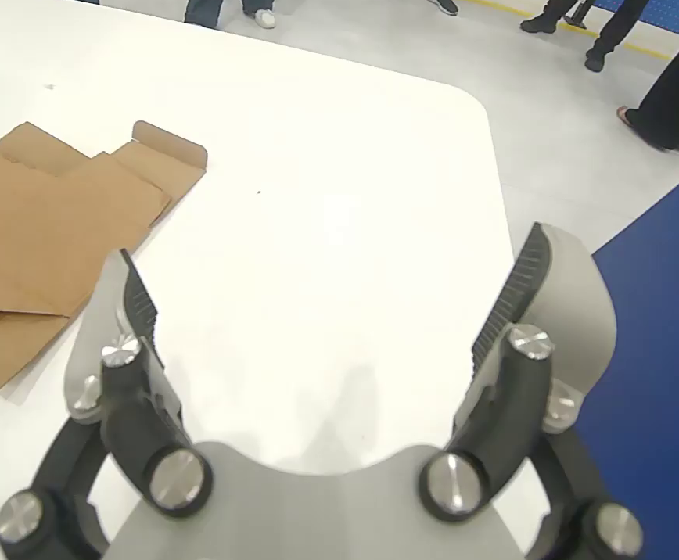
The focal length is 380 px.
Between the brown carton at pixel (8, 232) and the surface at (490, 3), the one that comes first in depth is the brown carton at pixel (8, 232).
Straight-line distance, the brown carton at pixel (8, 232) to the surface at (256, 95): 10.6 in.
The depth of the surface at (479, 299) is 12.1 in.
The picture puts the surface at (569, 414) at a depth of 3.4 in.
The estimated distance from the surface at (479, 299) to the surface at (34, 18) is 23.7 in.
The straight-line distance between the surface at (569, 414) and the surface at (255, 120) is 14.2 in.
